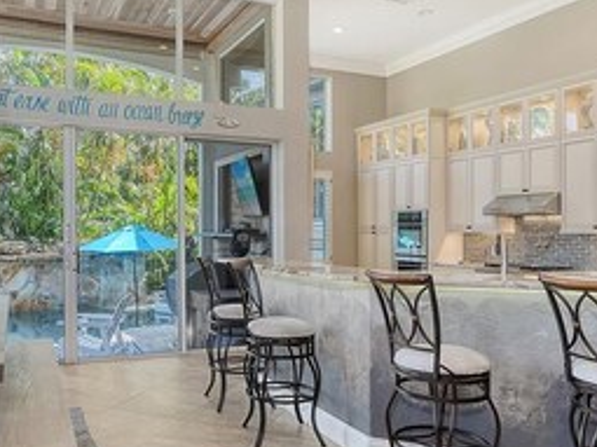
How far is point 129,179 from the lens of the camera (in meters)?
5.79

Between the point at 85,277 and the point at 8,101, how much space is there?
171cm

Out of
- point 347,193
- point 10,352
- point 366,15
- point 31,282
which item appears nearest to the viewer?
point 10,352

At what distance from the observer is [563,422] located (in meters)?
3.12

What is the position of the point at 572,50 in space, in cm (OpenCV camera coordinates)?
(285, -183, 682)

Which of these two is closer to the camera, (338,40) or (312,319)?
(312,319)

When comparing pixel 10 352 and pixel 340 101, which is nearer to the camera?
pixel 10 352

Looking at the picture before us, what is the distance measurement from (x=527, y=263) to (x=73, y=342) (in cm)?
490

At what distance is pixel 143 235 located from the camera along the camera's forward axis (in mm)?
5879

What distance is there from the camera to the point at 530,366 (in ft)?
10.4

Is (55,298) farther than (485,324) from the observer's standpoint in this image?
Yes

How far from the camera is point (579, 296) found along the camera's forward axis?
3012 mm

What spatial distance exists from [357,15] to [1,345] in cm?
635

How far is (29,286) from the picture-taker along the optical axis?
535cm

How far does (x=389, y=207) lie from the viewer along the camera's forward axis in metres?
8.33

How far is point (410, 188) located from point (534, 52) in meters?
2.07

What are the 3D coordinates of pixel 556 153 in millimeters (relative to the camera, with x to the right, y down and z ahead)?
(2541, -699, 6433)

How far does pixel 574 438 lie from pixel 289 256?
12.5ft

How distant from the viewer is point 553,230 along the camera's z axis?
662 cm

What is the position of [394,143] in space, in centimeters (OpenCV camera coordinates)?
(124, -106, 837)

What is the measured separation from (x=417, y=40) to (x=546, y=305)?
6.06 meters

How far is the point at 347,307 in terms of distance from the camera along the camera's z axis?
363 cm

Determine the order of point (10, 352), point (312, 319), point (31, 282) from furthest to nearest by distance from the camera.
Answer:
point (31, 282), point (312, 319), point (10, 352)
